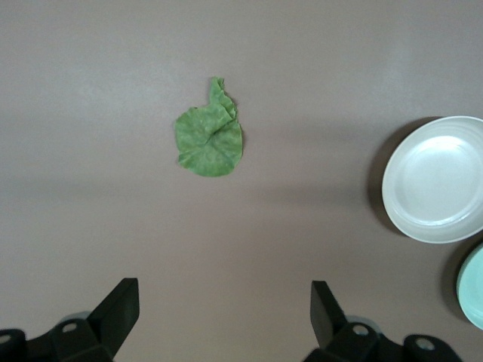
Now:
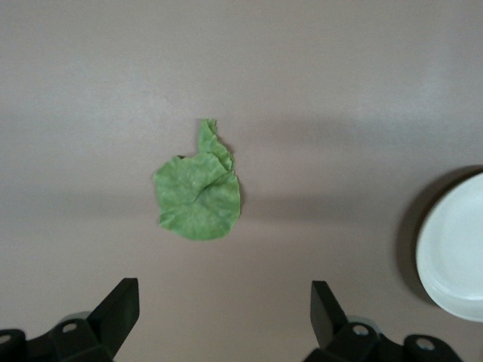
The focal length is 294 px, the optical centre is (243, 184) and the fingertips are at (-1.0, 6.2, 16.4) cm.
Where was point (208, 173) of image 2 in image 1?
[217, 120]
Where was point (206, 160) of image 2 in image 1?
[215, 109]
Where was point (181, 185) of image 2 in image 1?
[196, 131]
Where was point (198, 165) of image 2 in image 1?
[209, 113]
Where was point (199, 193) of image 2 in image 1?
[210, 137]
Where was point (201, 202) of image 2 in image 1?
[212, 144]
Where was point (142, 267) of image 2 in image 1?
[162, 204]
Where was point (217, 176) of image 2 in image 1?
[224, 122]
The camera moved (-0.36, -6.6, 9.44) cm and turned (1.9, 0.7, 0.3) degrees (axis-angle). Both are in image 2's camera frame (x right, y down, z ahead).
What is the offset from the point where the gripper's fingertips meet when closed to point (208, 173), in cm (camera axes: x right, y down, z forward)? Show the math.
In image 1: (217, 120)
Lens distortion: small
Without the rotation = (217, 120) rotated by (-1.9, -0.7, -0.3) degrees = (213, 130)
Parallax in y = 130 − 173 = -43 px
Pixels from centre = 130 − 184 = -54 px
Depth = (focal length × move down − pixels from centre × move ahead) / parallax = (294 × (-6.6) − (-54) × 9.44) / (-43) = (-1940.4 − (-509.76)) / (-43) = -1430.64 / (-43) = 33.3 cm
Right of the camera = (x − centre x) × depth / focal length = (208 − 243) × 33.3 / 294 = -4.0 cm
Down from the camera = (y − centre y) × depth / focal length = (173 − 184) × 33.3 / 294 = -1.2 cm
From the fingertips = (right, down, depth) − fingertips = (-4.0, -1.2, 33.3) − (-1.0, 6.2, 16.4) = (-3.0, -7.4, 16.9) cm
Between the fingers? no
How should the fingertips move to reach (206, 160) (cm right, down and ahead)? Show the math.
In image 1: (215, 109)
Lens distortion: small
Without the rotation = (215, 109) rotated by (-1.9, -0.7, -0.3) degrees = (211, 119)
Parallax in y = 119 − 160 = -41 px
Pixels from centre = 119 − 184 = -65 px
Depth = (focal length × move down − pixels from centre × move ahead) / parallax = (294 × (-6.6) − (-65) × 9.44) / (-41) = (-1940.4 − (-613.6)) / (-41) = -1326.8 / (-41) = 32.4 cm
Right of the camera = (x − centre x) × depth / focal length = (206 − 243) × 32.4 / 294 = -4.1 cm
Down from the camera = (y − centre y) × depth / focal length = (160 − 184) × 32.4 / 294 = -2.6 cm
From the fingertips = (right, down, depth) − fingertips = (-4.1, -2.6, 32.4) − (-1.0, 6.2, 16.4) = (-3.1, -8.8, 16.0) cm
Between the fingers? no
